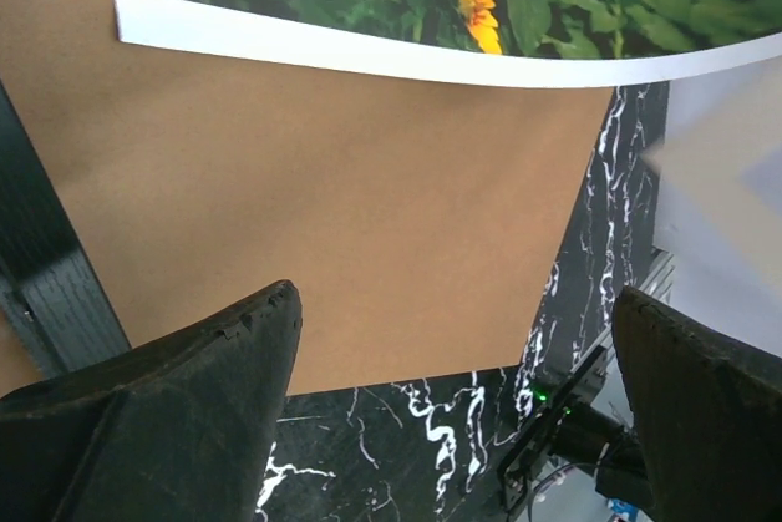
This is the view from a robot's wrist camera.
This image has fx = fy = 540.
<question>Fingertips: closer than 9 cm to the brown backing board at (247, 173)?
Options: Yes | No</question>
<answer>No</answer>
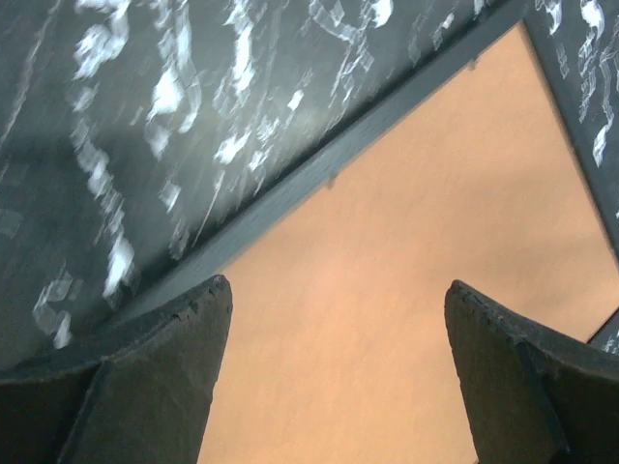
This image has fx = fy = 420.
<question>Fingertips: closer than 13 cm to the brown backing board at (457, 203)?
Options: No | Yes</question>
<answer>No</answer>
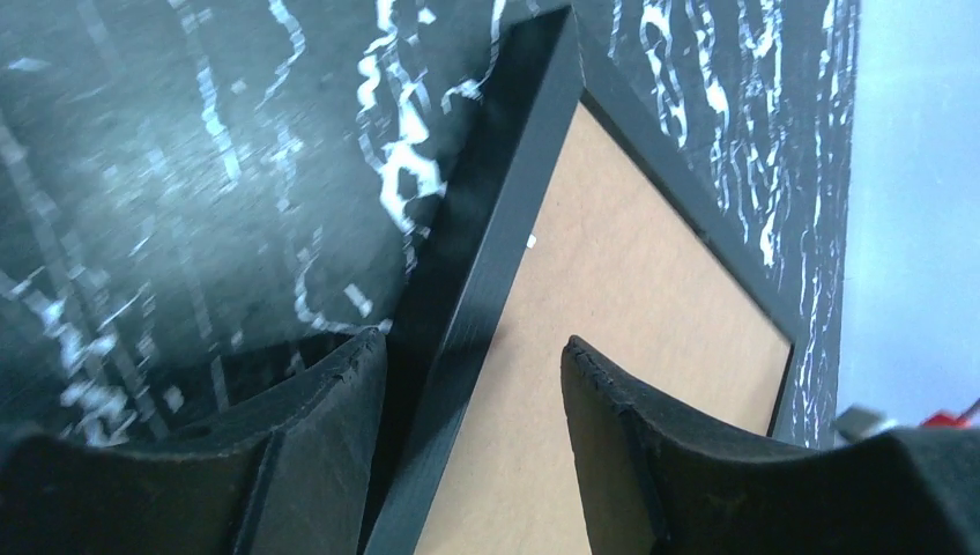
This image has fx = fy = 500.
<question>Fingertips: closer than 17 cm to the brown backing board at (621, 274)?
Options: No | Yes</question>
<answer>Yes</answer>
